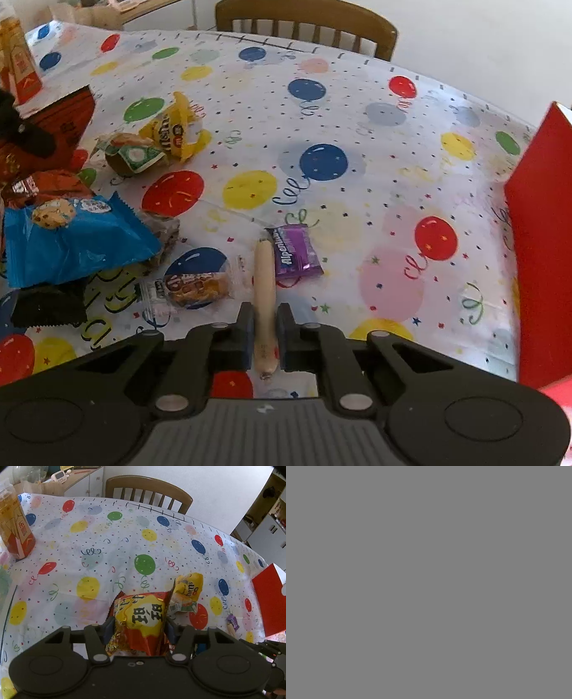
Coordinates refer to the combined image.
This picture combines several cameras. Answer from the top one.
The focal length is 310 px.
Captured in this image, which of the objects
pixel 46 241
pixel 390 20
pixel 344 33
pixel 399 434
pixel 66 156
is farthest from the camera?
pixel 390 20

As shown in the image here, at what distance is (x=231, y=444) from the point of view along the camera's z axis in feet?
0.144

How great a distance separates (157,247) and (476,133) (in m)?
0.353

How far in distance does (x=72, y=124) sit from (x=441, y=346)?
29.6cm

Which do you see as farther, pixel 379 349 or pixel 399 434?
pixel 379 349

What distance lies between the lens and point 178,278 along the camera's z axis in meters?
0.166

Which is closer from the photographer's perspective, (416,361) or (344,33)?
(416,361)

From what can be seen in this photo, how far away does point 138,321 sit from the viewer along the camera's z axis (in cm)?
16.0

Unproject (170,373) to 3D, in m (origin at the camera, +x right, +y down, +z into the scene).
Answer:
(-0.026, 0.032, 0.063)

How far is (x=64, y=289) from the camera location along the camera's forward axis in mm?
135

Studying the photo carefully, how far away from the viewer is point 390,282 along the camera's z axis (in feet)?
0.611

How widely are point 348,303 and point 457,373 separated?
11.5 centimetres

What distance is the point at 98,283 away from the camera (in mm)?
171

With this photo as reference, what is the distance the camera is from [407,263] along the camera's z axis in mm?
195

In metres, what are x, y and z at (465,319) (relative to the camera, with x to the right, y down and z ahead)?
(0.115, 0.054, 0.172)

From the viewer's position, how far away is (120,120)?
28.0 centimetres

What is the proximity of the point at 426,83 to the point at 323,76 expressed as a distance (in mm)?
155
